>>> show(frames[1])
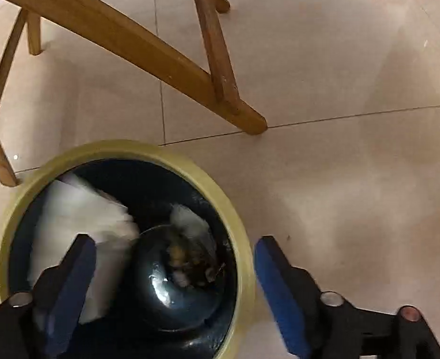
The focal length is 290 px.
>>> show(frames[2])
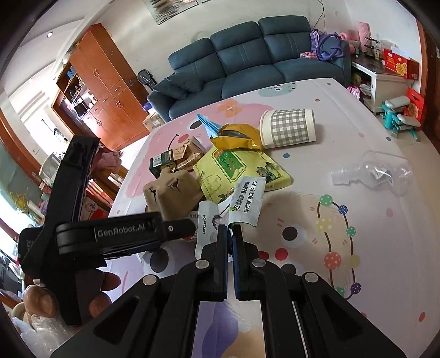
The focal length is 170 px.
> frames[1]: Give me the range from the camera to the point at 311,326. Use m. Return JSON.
{"answer_m": 0.071}
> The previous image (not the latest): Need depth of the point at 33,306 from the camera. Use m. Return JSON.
{"answer_m": 0.064}
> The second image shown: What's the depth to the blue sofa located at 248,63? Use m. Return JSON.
{"answer_m": 1.503}
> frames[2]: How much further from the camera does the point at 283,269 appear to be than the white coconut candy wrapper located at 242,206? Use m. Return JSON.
{"answer_m": 0.027}
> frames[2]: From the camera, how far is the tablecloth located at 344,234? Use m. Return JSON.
{"answer_m": 0.150}
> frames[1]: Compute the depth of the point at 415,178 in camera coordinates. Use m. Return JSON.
{"answer_m": 0.497}
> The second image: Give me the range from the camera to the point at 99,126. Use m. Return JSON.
{"answer_m": 2.264}
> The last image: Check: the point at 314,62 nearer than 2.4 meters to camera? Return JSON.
{"answer": true}
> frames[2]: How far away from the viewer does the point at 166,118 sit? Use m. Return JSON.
{"answer_m": 1.595}
